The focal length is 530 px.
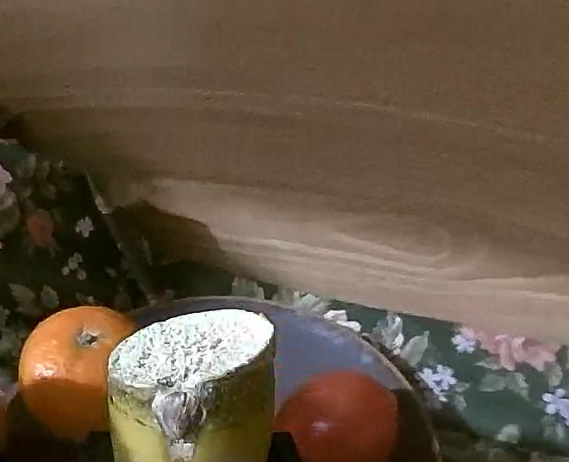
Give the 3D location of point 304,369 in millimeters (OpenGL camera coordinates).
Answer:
(10, -64, -245)

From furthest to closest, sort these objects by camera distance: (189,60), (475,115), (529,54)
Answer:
(189,60), (475,115), (529,54)

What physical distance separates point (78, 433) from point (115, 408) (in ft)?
0.412

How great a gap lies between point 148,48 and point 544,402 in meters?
0.269

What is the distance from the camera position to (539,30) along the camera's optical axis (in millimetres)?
207

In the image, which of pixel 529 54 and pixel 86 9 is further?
pixel 86 9

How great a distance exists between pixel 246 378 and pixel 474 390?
0.638 ft

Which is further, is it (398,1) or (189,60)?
(189,60)

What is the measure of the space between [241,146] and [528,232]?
0.156m

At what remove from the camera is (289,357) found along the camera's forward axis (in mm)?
251

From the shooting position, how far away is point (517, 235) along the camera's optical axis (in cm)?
26.2

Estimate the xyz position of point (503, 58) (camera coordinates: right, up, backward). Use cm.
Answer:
(10.1, 8.0, -21.9)

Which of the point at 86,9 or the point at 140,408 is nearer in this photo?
the point at 140,408

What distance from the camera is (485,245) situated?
27.0cm

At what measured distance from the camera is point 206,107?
0.893 ft

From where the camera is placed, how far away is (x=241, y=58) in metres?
0.253

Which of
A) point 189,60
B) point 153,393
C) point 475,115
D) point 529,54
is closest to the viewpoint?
point 153,393

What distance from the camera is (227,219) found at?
306mm

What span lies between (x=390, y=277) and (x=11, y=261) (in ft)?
0.676

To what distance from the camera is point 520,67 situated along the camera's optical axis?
0.717 ft

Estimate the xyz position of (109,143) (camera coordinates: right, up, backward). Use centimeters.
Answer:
(-9.9, 5.3, -29.8)

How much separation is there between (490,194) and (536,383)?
10.0 centimetres

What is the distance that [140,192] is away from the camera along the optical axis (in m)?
0.312
